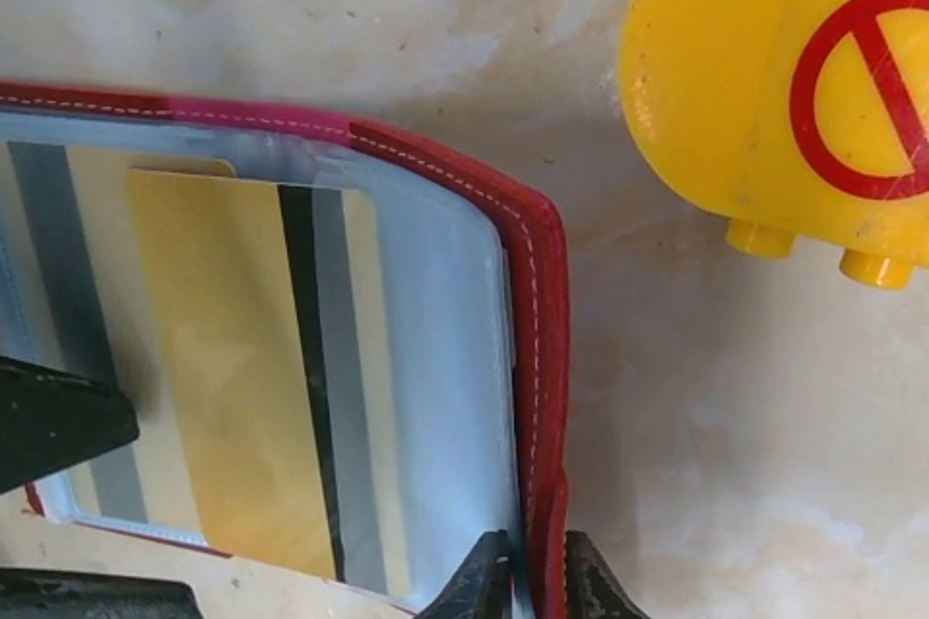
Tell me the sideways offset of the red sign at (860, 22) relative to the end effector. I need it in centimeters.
3.8 right
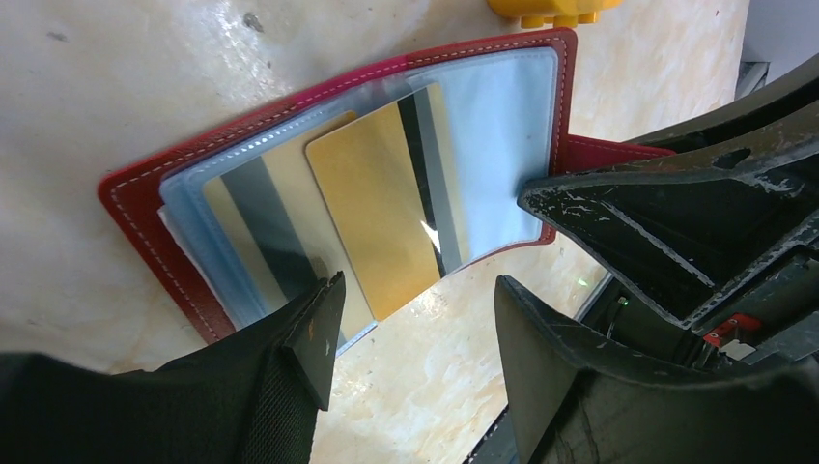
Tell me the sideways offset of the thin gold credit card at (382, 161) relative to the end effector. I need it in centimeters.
1.2 left
